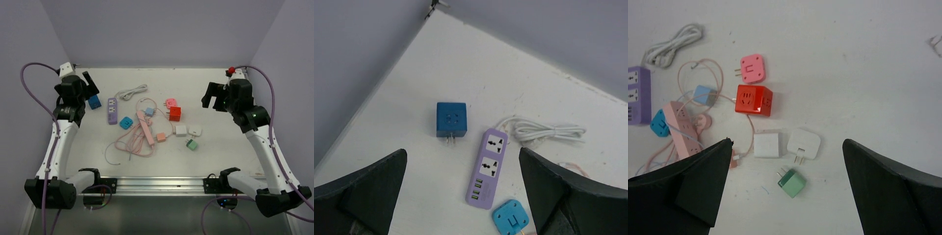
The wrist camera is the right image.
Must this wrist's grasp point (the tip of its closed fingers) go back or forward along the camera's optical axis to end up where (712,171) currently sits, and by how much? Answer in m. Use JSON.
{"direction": "back", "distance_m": 0.036}

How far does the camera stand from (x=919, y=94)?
37.4cm

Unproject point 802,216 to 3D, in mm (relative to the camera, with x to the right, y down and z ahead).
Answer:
(28, 205, 408)

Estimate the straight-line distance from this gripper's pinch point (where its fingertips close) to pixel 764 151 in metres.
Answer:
0.265

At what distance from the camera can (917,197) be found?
0.208 feet

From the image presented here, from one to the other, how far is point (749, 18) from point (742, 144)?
0.311 m

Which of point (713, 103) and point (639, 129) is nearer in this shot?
point (713, 103)

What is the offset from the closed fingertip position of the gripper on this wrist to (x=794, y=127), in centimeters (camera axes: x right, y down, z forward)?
(1.3, -0.4, 27.8)

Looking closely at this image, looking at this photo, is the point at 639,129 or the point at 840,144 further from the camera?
the point at 639,129

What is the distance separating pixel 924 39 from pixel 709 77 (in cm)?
48.8

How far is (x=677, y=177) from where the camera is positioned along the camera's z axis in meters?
0.078

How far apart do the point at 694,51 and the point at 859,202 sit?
1.763 feet

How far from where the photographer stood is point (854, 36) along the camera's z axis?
0.413 meters

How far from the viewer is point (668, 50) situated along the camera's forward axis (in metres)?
0.500

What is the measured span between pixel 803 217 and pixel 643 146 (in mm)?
464

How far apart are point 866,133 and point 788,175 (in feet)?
0.588

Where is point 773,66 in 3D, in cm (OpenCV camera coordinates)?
(-3.5, -12.7, 45.0)

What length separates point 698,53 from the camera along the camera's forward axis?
502 millimetres

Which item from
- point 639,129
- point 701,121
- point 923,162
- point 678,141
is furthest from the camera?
point 639,129

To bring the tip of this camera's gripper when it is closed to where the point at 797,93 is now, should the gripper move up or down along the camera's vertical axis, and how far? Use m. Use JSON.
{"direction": "up", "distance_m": 0.079}

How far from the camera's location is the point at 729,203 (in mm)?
448

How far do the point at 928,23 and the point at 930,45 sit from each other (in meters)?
0.045

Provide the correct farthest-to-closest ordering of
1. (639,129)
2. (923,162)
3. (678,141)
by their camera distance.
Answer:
(639,129), (678,141), (923,162)

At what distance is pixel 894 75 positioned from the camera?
38.7cm

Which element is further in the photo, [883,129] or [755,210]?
[755,210]

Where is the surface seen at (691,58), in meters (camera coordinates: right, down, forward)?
(-0.258, -0.164, 0.506)

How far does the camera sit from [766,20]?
46.4 cm
